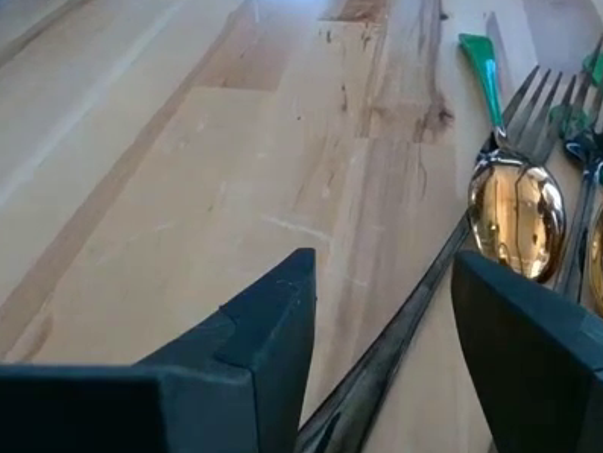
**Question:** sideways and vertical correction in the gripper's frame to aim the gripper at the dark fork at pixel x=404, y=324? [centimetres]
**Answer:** It's 1.3 centimetres to the right and 3.5 centimetres down.

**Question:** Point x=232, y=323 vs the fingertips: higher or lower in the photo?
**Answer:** In the photo, point x=232, y=323 appears lower than the fingertips.

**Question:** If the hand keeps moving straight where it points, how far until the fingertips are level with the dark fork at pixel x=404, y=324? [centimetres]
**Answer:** 3.1 centimetres along the approach axis.

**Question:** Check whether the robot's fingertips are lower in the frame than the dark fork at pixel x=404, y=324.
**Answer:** No.

